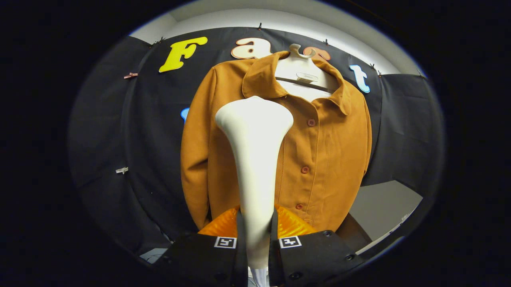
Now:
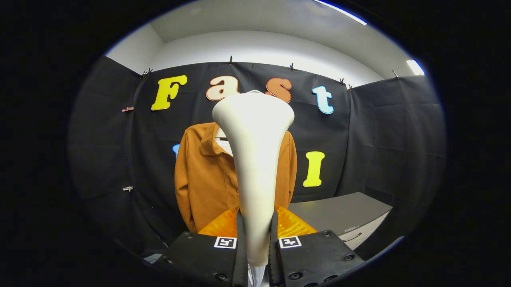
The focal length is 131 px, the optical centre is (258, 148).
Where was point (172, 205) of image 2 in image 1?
[176, 190]
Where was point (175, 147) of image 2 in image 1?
[184, 112]
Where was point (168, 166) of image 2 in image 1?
[173, 139]
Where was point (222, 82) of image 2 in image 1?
[252, 43]
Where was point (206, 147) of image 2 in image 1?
[255, 85]
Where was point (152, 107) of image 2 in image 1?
[160, 69]
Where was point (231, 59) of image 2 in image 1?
[261, 26]
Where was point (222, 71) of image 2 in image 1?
[251, 34]
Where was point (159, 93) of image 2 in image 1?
[171, 55]
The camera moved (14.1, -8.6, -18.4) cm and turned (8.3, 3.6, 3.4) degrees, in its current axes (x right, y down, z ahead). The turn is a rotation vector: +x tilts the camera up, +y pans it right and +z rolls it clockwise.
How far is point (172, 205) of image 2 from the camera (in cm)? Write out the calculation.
Same point in image 1: (176, 190)
Lens distortion: too large to triangulate
Depth by eye ≈ 70.6 cm
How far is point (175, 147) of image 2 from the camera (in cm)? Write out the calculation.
Same point in image 1: (184, 112)
Lens distortion: too large to triangulate
Depth by eye ≈ 71.6 cm
